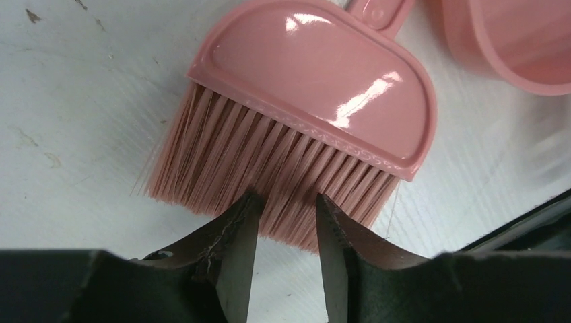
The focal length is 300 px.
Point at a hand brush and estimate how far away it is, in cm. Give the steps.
Pixel: (304, 121)
Endpoints: (191, 65), (427, 150)
Span in the image = sqrt((427 - 191)^2 + (150 - 65)^2) = 251 px
Actual span: about 11.8 cm
Depth = focal length * actual span / span in the image = 300 * 11.8 / 251 = 14.1 cm
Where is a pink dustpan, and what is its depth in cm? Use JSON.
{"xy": [508, 35], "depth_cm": 13.6}
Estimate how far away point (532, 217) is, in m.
0.194
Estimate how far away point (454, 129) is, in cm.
15.5
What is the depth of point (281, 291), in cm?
18.9
